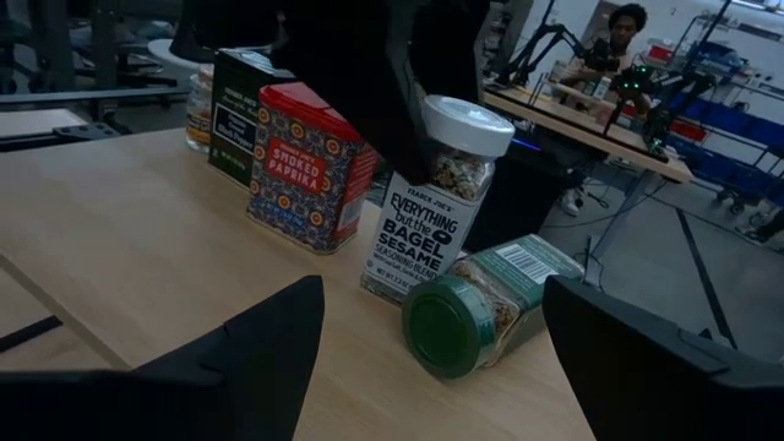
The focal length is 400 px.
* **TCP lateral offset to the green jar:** Right: 2.8 centimetres
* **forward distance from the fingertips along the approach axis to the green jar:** 5.7 centimetres
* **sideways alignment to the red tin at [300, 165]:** Left: 6.4 centimetres
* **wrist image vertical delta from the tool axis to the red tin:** Up: 0.7 centimetres
